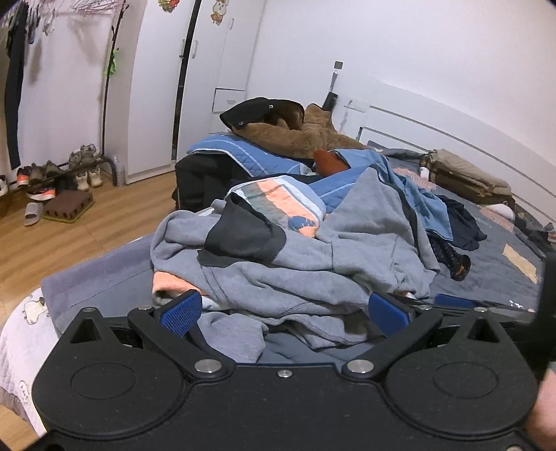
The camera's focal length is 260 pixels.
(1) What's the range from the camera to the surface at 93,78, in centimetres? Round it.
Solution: 122 centimetres
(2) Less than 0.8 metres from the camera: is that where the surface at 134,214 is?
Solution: no
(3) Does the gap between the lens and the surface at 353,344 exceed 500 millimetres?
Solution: no
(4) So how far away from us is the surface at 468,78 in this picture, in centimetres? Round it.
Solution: 123 centimetres
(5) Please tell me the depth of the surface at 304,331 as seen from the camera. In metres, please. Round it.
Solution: 0.30 metres
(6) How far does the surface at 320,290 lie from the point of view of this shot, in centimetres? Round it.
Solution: 32 centimetres
